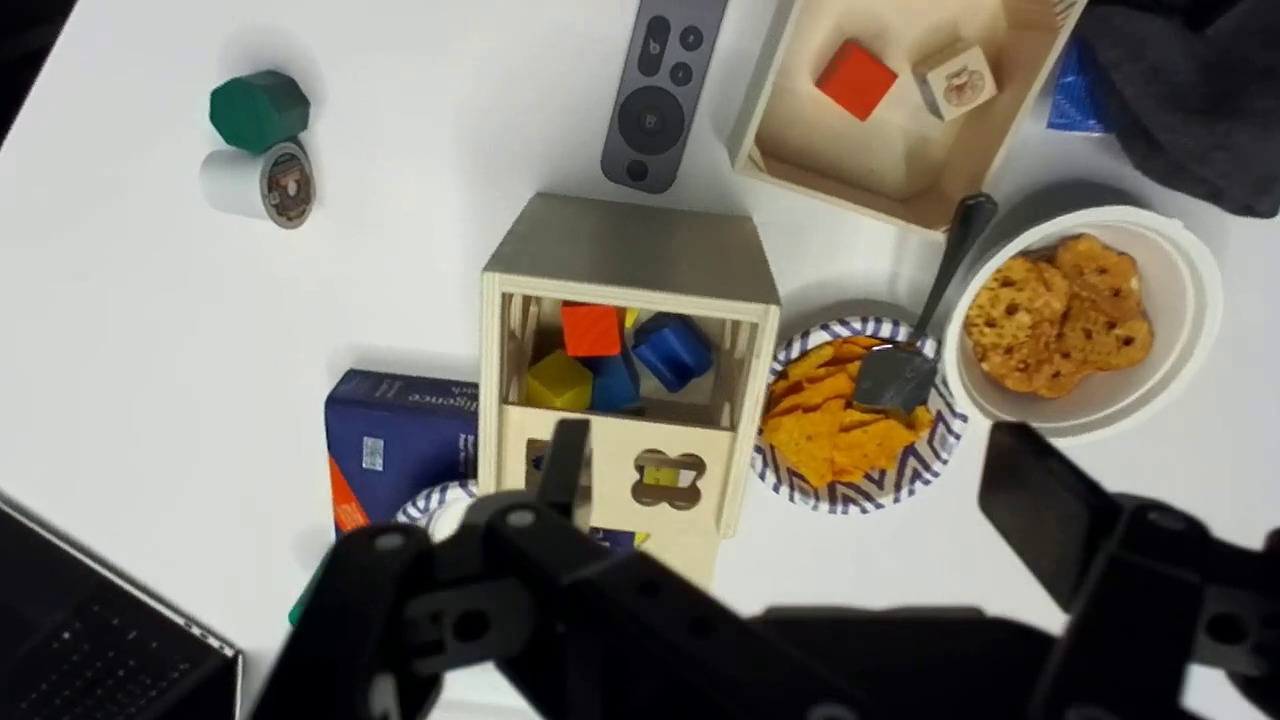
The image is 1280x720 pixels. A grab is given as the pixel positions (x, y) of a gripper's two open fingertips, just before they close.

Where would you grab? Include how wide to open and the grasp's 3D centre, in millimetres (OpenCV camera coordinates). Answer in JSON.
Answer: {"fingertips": [[192, 138], [322, 175]], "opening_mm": 76, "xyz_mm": [-226, -121, 430]}

